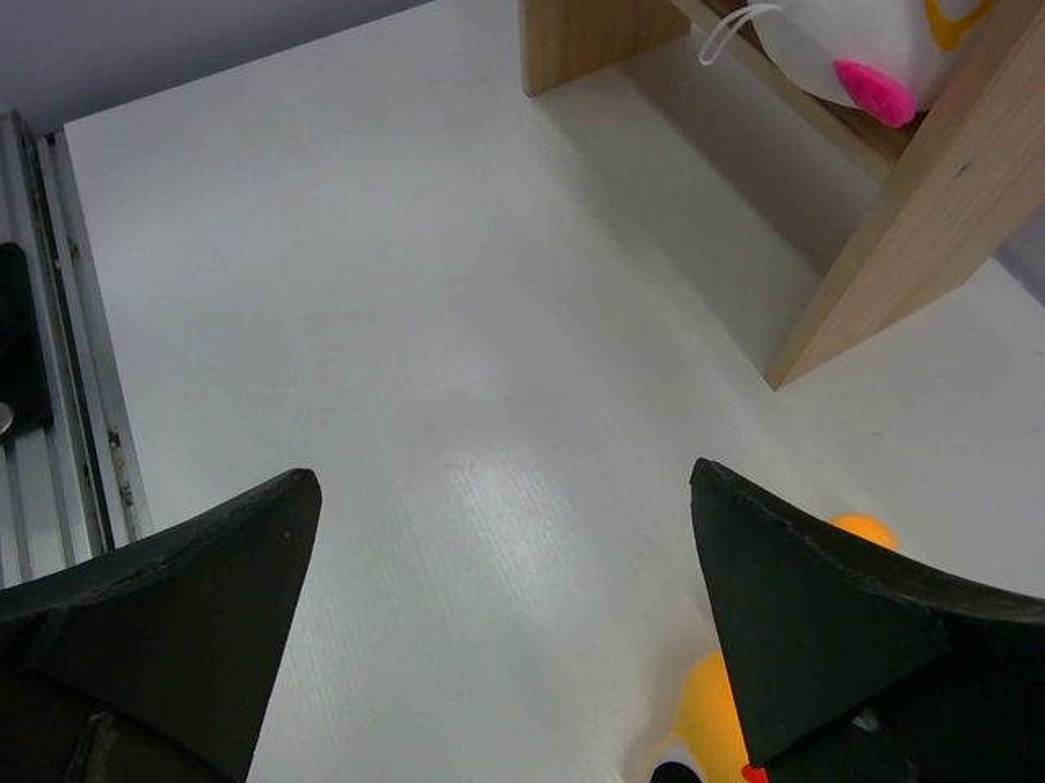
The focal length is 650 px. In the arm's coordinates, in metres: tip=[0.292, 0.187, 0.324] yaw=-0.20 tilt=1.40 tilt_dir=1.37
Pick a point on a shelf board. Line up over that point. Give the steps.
Shelf board: pixel (872, 145)
Where the gripper would land: (520, 662)
Gap right in the image: about 0.173 m
Gap up in the image: about 0.200 m
Image right, in the arm's axes = (cos(yaw), sin(yaw)) = (cos(-0.20), sin(-0.20)) = (0.980, -0.199)
Image up, in the arm's axes = (-sin(yaw), cos(yaw)) = (0.199, 0.980)
Move = gap right * image right + gap up * image up = 0.173 * (0.980, -0.199) + 0.200 * (0.199, 0.980) = (0.209, 0.162) m
Goal = tip + move = (0.292, 0.187) + (0.209, 0.162) = (0.501, 0.349) m
Distance to move = sqrt(0.209^2 + 0.162^2) = 0.264 m
Lined up before the move (within 0.02 m)? 0.264 >= 0.02, so no
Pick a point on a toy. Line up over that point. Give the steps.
Toy: pixel (879, 57)
Where the gripper would land: (520, 662)
Gap right in the image: about 0.155 m
Gap up in the image: about 0.201 m
Image right, in the arm's axes = (cos(yaw), sin(yaw)) = (cos(-0.20), sin(-0.20)) = (0.980, -0.199)
Image up, in the arm's axes = (-sin(yaw), cos(yaw)) = (0.199, 0.980)
Move = gap right * image right + gap up * image up = 0.155 * (0.980, -0.199) + 0.201 * (0.199, 0.980) = (0.192, 0.166) m
Goal = tip + move = (0.292, 0.187) + (0.192, 0.166) = (0.484, 0.353) m
Distance to move = sqrt(0.192^2 + 0.166^2) = 0.254 m
Lined up before the move (within 0.02 m)? 0.254 >= 0.02, so no
